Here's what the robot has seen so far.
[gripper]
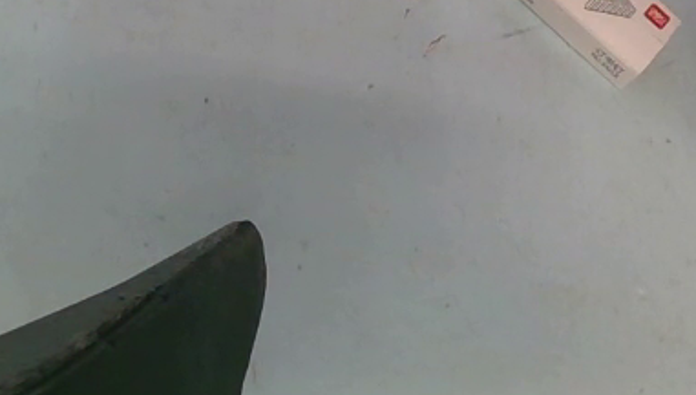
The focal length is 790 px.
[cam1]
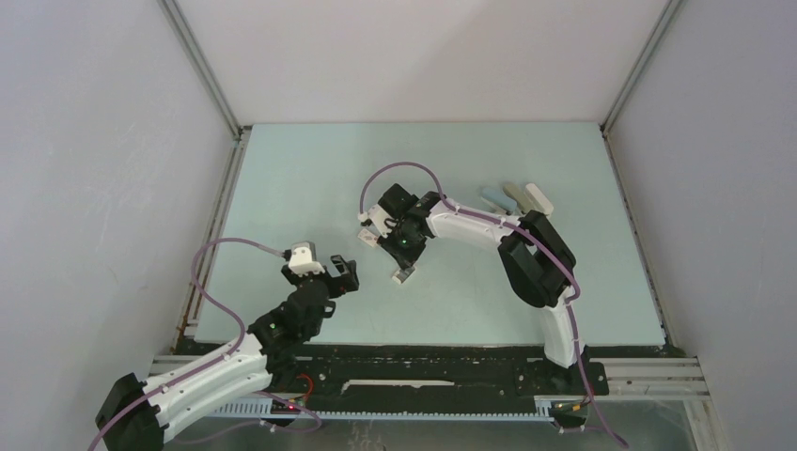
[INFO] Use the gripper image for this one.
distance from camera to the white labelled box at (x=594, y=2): 25 centimeters
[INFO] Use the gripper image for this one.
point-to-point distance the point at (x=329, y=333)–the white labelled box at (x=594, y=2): 14 centimeters
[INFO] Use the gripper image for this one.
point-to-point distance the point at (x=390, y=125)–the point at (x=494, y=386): 9 centimeters
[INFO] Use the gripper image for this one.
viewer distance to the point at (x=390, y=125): 25 centimeters
